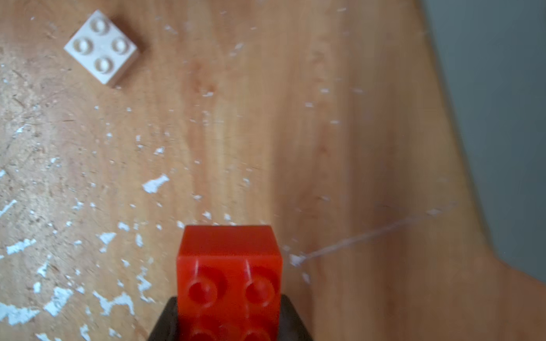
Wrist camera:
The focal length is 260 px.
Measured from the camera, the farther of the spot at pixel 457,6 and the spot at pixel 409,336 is the spot at pixel 409,336.
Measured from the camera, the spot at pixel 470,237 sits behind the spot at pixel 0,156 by 16.0 cm.
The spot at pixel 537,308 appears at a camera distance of 36.4 cm.
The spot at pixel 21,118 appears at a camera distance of 15.5 cm.
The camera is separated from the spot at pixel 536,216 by 25.4 cm.
